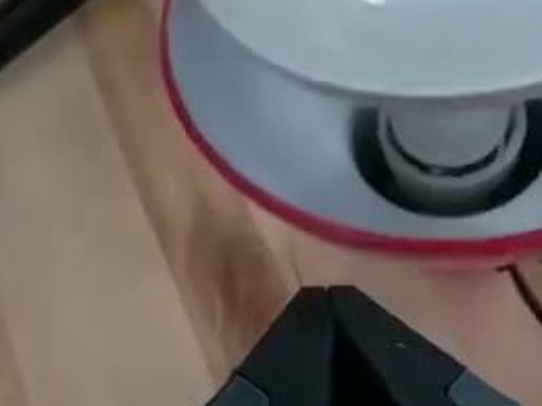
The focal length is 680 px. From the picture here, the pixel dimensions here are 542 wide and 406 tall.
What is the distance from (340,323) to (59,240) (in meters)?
0.271

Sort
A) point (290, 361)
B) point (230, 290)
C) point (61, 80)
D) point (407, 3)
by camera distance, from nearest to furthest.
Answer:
point (290, 361)
point (407, 3)
point (230, 290)
point (61, 80)

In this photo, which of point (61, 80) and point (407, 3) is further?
point (61, 80)

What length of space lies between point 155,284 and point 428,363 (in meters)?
0.240

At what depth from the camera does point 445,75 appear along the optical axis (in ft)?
0.339

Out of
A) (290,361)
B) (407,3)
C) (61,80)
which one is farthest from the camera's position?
(61,80)

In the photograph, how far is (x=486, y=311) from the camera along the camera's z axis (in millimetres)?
242

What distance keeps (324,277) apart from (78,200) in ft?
0.453

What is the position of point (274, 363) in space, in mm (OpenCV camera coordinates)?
(0, 18, 78)

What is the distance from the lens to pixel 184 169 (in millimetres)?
317

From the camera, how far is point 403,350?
81mm

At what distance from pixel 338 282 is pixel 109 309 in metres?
0.111

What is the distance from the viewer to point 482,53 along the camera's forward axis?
0.335ft

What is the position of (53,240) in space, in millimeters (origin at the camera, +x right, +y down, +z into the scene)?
(-107, 19, 340)

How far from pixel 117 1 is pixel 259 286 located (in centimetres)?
18.1

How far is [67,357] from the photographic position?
1.040 feet

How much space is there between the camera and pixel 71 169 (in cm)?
34.7

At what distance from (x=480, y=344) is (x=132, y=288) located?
15.5cm

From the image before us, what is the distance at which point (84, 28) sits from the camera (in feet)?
1.217

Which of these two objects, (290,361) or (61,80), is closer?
(290,361)

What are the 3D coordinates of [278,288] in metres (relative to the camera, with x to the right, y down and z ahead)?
(0.003, 0.035, 0.280)

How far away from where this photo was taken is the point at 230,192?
30.3 cm
